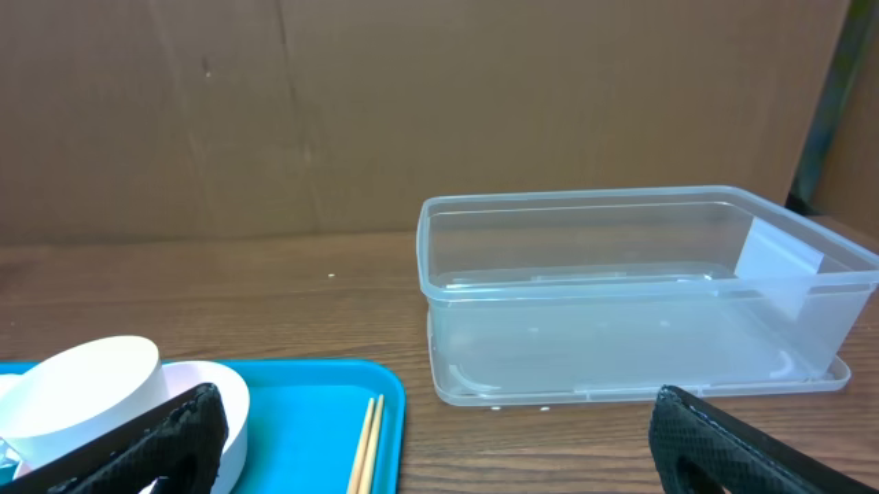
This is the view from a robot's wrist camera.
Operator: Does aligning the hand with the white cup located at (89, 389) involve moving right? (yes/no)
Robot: No
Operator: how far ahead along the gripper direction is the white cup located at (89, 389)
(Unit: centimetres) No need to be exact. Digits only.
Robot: 11
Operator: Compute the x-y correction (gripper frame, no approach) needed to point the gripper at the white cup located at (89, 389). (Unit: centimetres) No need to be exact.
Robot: left 19 / down 10
